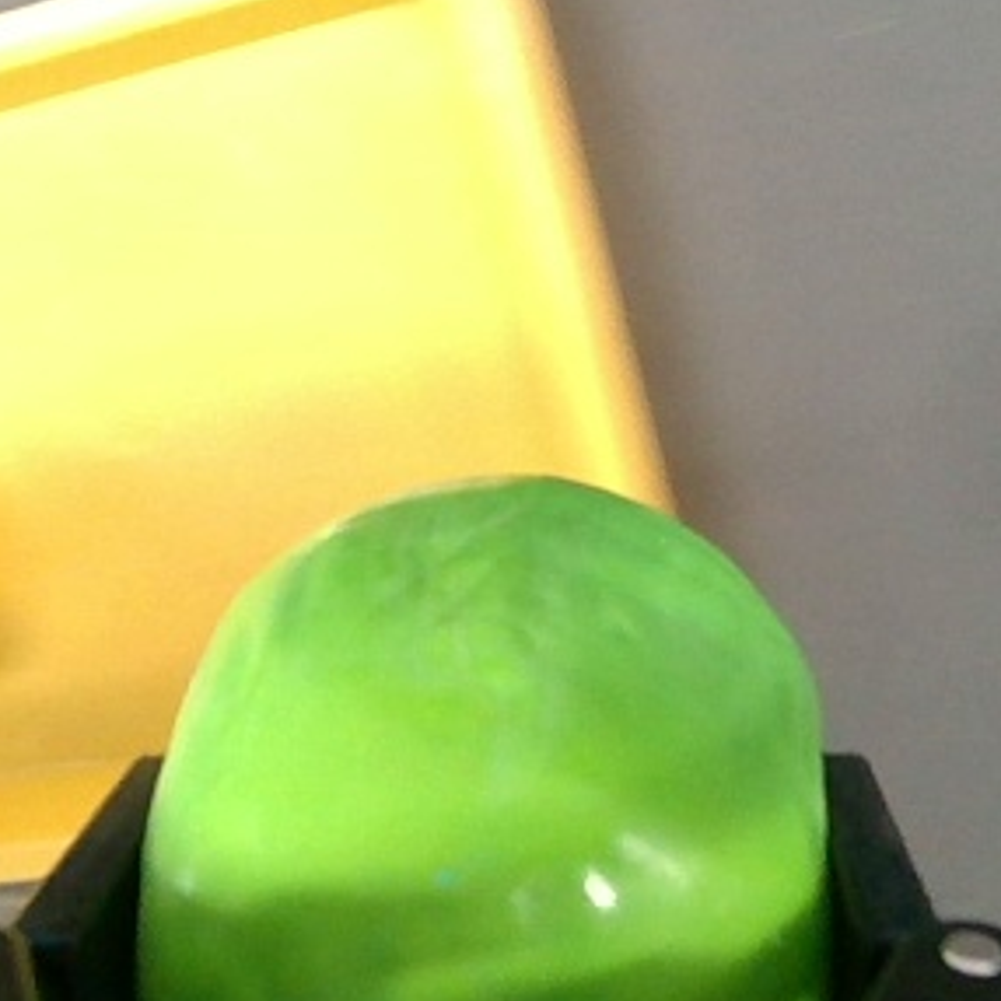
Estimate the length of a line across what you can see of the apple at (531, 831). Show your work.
Actual size ≈ 6.3 cm
Edge pixels: (148, 831), (827, 831)
Size in pixels = 827 − 148 = 679 px
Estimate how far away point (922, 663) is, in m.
0.387
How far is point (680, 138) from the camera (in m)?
0.353
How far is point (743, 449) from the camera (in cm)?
37.7
